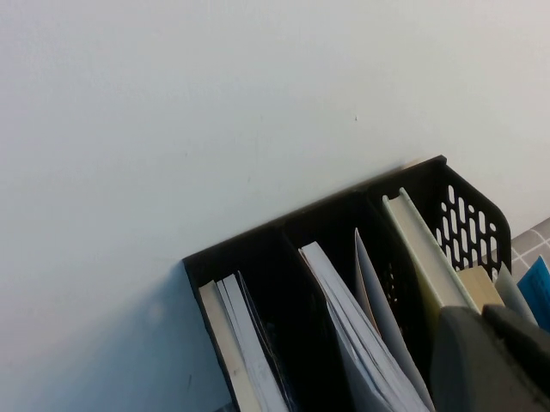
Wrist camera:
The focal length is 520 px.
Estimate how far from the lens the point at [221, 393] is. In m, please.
0.560 metres
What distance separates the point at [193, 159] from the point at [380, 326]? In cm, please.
18.1 centimetres
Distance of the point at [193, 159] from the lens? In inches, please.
13.7 inches
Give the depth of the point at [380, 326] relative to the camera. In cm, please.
38.0 centimetres
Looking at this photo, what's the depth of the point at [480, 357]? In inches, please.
3.4 inches
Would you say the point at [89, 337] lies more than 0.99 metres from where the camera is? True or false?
false
